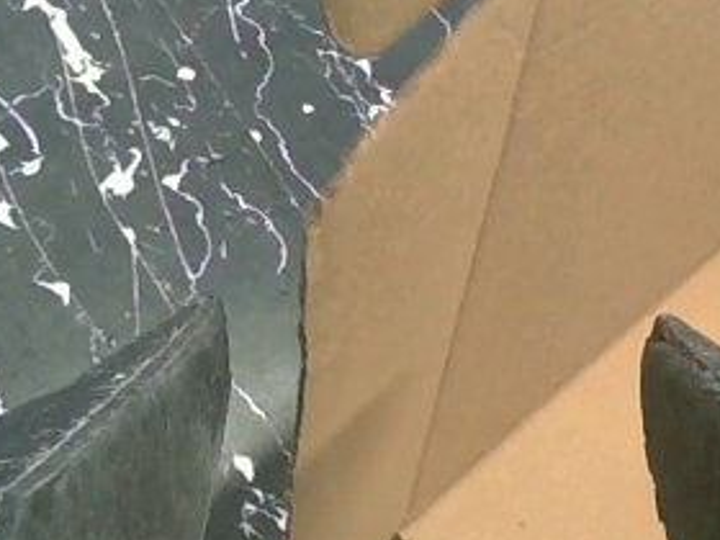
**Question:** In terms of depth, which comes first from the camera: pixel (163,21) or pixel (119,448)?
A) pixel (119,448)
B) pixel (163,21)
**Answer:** A) pixel (119,448)

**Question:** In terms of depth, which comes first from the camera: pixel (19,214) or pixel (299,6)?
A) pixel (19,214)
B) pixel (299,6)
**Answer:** A) pixel (19,214)

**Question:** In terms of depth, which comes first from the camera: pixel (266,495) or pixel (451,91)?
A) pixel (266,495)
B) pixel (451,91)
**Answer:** B) pixel (451,91)

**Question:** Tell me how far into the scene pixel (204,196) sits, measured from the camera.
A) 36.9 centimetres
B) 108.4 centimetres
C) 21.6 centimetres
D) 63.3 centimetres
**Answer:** A) 36.9 centimetres

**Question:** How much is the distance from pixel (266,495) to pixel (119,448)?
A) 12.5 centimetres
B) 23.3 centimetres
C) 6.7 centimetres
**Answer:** B) 23.3 centimetres

